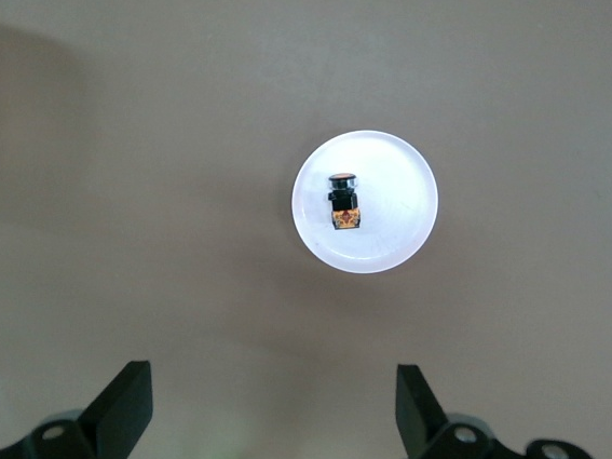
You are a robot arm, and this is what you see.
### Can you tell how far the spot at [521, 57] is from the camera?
Its depth is about 49.8 cm.

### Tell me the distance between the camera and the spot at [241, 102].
52.9 cm, roughly.

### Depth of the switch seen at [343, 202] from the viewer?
Depth: 52.2 cm.

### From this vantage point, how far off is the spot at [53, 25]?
52.0 cm, roughly.

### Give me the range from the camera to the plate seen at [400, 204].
About 54.3 cm from the camera.

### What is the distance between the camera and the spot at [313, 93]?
Its depth is about 52.2 cm.

